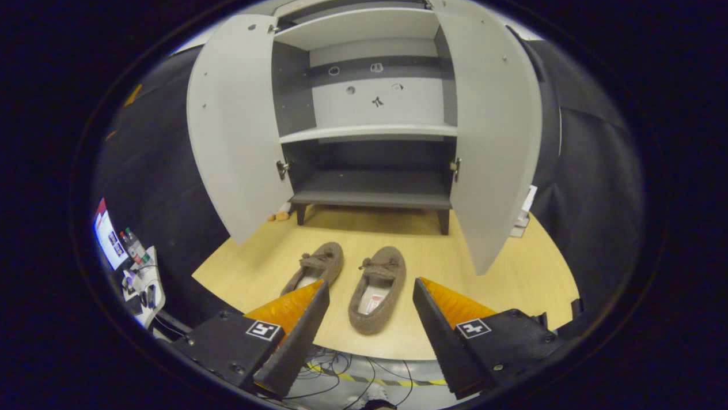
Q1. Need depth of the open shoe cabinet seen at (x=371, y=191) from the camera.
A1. 522 mm

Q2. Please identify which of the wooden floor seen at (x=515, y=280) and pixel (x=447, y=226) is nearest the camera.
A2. the wooden floor seen at (x=515, y=280)

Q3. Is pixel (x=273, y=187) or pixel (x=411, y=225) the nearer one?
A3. pixel (x=273, y=187)

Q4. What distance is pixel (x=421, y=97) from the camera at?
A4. 532 mm

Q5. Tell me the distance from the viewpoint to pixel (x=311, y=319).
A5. 92 mm

